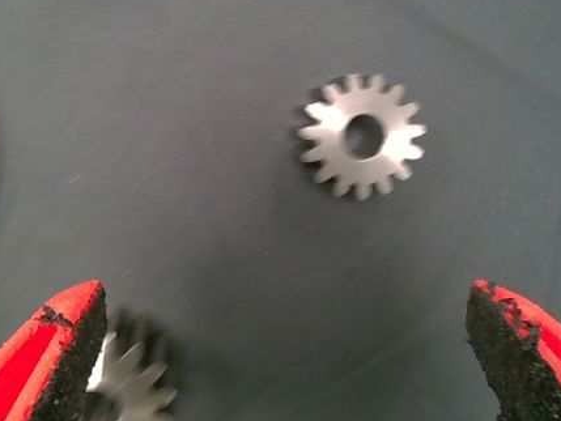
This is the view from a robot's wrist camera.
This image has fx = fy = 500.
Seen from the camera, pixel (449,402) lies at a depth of 22.8 cm.
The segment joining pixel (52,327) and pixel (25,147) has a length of 12.1 cm.
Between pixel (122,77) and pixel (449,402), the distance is 19.2 cm.
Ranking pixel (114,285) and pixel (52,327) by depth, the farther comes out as pixel (114,285).
